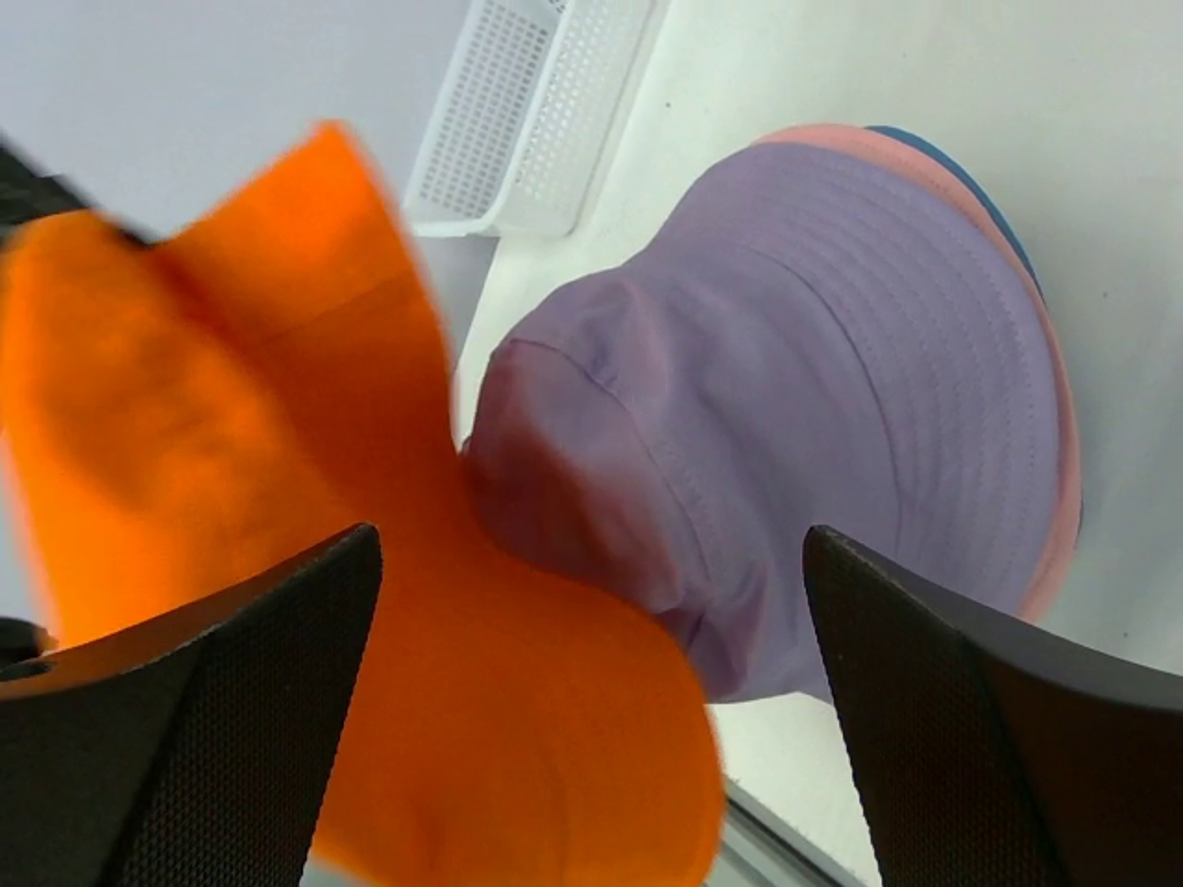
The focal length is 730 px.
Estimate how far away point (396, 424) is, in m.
0.198
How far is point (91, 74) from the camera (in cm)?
67.1
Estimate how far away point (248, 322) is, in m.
0.188
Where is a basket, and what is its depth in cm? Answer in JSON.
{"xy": [487, 143], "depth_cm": 88.1}
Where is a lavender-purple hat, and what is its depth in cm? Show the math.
Pixel: (819, 352)
Endpoints: (609, 589), (1014, 270)
Size in pixels = √((1014 - 609)² + (589 - 270)²) = 516 px
Real size ≈ 15.7 cm
Distance = focal length · real size / size in pixels = 730 · 15.7 / 516 = 22.2 cm
